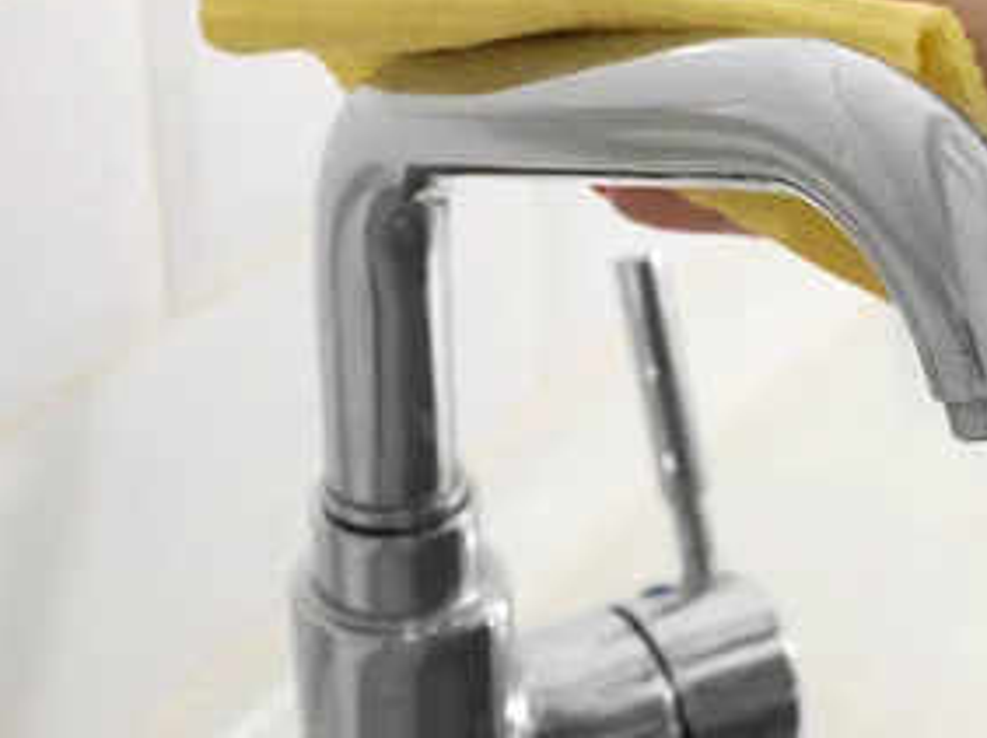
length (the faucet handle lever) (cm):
7.0
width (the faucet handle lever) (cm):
0.9
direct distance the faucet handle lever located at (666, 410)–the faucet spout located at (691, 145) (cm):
15.9
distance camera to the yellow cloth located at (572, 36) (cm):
80.4
